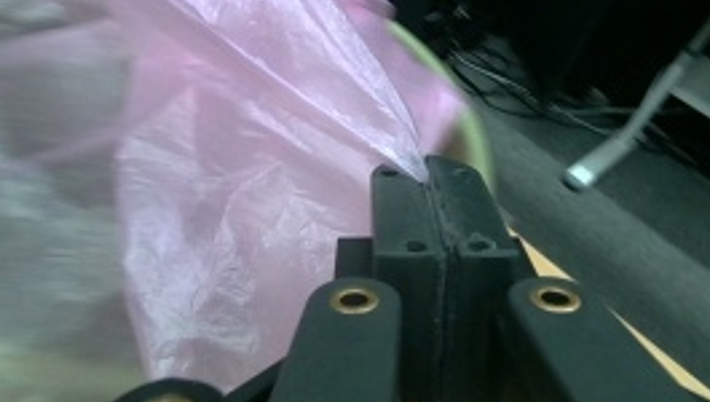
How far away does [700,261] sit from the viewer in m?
1.609

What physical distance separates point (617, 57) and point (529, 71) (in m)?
0.279

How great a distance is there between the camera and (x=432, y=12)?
175.1 centimetres

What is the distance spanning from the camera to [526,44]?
1856mm

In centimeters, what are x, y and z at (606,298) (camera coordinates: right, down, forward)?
(61.4, 23.7, 141.5)

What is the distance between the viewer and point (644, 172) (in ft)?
6.039

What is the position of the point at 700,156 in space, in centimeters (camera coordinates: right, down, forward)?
(117.3, -15.1, 192.4)

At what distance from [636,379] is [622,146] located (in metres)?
1.970

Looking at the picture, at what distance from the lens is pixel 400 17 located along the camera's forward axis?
165.2 centimetres

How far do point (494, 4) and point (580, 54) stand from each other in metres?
0.533

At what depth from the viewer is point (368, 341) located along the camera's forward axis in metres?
0.063

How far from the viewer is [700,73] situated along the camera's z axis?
166.4 centimetres

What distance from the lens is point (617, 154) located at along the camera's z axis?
5.915ft

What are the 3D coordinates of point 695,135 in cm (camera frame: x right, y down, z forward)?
(114.6, -22.2, 190.6)

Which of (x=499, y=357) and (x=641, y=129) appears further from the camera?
(x=641, y=129)

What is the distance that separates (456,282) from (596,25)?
1.647 m

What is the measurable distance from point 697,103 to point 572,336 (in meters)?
1.941

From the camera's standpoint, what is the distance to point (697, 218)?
68.63 inches
